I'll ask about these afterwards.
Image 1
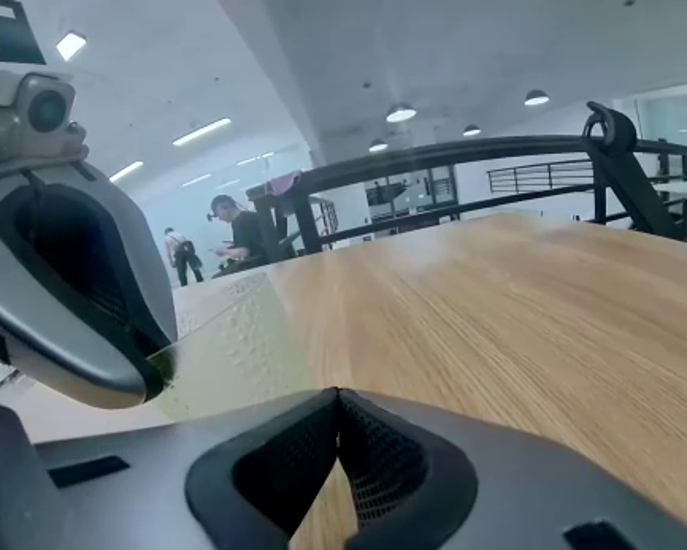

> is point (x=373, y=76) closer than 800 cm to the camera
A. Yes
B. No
A
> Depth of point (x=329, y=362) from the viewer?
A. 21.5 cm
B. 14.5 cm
A
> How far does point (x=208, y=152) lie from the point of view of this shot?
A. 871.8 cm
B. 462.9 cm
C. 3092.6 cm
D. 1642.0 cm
B
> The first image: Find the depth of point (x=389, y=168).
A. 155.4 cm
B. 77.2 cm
B
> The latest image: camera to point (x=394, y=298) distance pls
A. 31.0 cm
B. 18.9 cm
A
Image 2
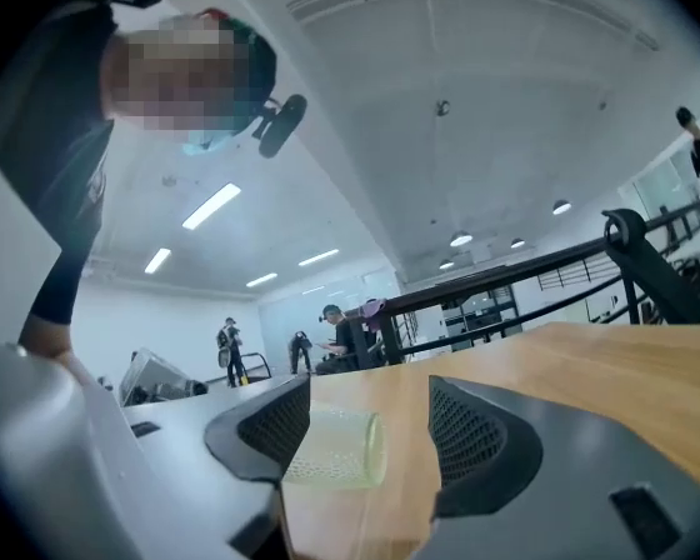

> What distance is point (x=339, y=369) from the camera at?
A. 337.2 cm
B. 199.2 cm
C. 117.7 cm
B
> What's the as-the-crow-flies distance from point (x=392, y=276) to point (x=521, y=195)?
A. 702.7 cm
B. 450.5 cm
B
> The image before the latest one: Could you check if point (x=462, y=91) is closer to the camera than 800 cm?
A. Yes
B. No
A
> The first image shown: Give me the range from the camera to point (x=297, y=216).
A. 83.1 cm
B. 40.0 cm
A
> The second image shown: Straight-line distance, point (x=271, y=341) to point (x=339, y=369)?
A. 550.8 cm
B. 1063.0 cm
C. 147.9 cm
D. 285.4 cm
A
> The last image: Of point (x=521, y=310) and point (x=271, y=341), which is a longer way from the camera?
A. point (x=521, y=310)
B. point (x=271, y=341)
B
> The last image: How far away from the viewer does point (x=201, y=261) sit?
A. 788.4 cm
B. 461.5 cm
B
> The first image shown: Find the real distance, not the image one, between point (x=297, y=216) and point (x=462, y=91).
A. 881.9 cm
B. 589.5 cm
B
